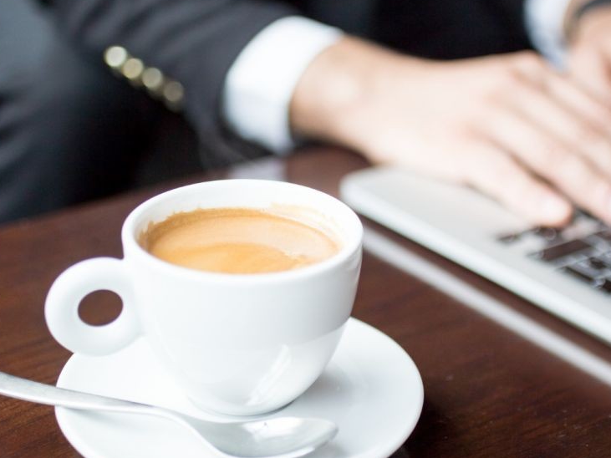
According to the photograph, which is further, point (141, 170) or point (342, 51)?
point (141, 170)

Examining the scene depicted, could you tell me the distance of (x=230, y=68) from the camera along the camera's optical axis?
0.82 m

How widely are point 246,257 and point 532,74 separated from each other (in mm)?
457

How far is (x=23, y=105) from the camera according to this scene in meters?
1.01

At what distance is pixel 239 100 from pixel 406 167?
0.69ft

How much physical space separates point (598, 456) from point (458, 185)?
0.33 metres

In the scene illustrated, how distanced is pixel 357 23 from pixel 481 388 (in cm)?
71

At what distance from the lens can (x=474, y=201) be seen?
647mm

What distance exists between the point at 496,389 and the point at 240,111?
1.62ft

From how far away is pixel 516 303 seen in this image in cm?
51

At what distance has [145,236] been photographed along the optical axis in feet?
1.22

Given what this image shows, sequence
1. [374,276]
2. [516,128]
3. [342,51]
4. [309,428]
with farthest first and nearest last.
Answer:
[342,51] → [516,128] → [374,276] → [309,428]

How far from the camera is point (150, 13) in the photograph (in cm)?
91

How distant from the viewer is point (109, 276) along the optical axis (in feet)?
1.21

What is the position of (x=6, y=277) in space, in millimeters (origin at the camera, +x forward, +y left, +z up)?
(536, 185, -30)

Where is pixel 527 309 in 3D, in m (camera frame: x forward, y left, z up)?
(0.50, -0.13, -0.05)

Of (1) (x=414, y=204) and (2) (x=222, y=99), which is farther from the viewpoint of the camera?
(2) (x=222, y=99)

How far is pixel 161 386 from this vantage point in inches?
15.6

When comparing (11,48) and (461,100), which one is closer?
(461,100)

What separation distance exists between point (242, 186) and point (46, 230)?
0.25m

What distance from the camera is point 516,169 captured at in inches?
25.4

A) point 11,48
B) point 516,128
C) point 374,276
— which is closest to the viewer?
point 374,276

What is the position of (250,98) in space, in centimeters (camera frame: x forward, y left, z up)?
(83, 5, 13)
